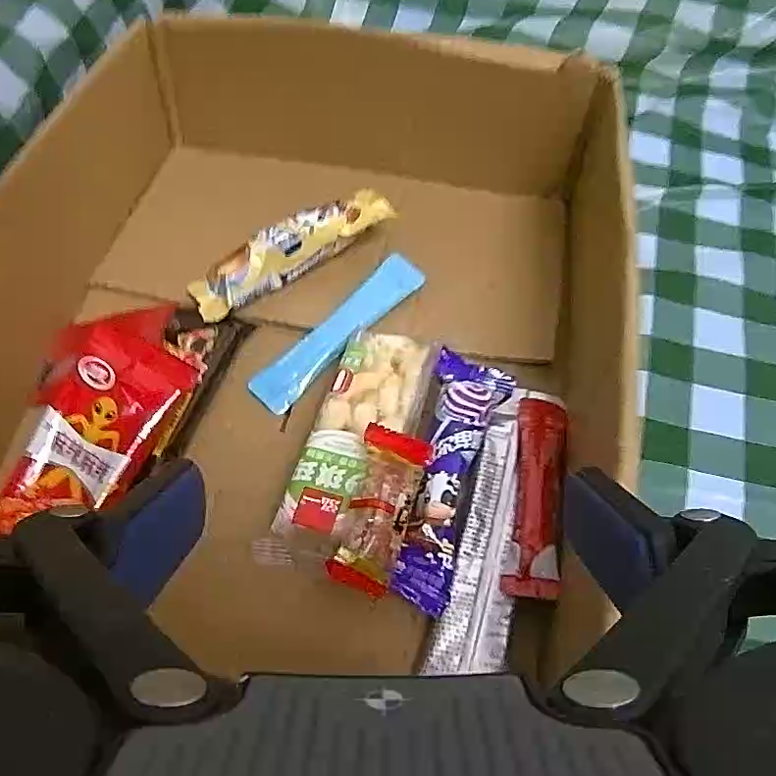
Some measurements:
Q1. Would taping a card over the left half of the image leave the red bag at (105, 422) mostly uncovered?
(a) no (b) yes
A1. a

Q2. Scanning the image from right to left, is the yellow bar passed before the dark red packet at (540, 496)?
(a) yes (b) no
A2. b

